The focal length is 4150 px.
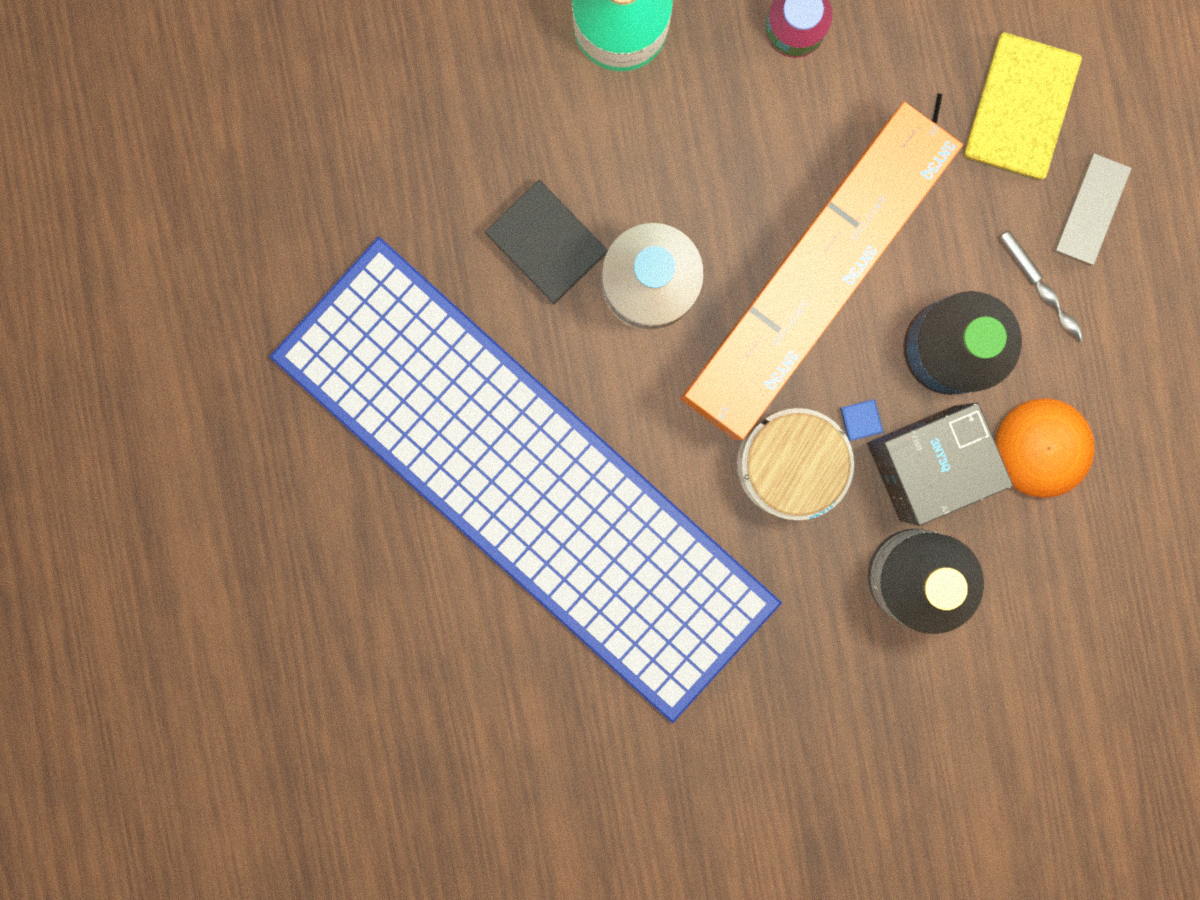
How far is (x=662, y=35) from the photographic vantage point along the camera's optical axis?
10.440 ft

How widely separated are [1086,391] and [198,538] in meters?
0.719

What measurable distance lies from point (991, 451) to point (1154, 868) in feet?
1.378

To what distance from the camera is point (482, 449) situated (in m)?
3.293

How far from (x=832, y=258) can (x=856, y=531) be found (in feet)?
0.945

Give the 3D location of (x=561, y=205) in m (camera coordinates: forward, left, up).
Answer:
(3.265, 0.030, 0.193)

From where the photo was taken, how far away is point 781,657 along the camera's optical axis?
3310mm

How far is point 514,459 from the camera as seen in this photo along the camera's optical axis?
3.293 metres

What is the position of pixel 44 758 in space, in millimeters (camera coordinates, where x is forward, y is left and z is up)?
(3310, 444, -246)

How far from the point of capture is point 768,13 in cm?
324.0

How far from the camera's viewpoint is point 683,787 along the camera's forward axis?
3.310 meters

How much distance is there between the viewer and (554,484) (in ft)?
10.812

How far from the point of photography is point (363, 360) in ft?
10.802

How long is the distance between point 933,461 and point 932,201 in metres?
0.293
